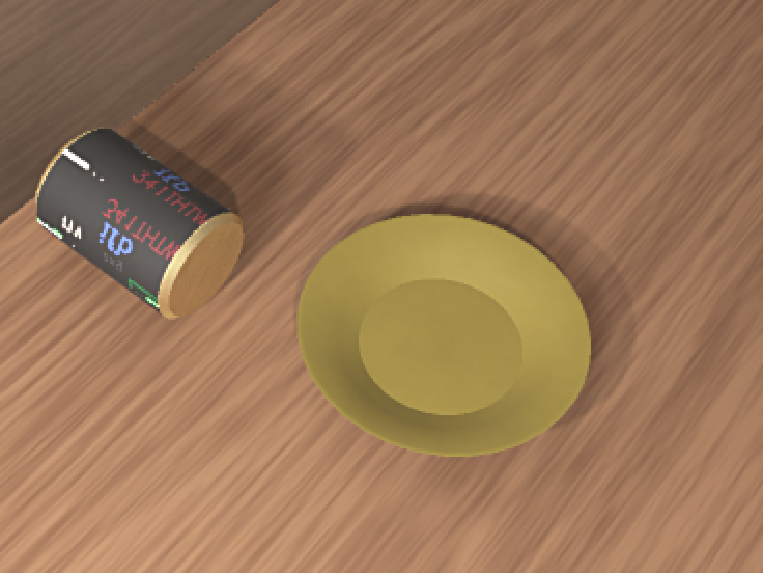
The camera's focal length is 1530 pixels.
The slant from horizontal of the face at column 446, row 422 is 23 deg.
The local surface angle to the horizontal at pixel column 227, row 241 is 90 deg.
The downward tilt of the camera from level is 52 deg.
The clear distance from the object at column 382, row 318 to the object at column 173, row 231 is 2in.
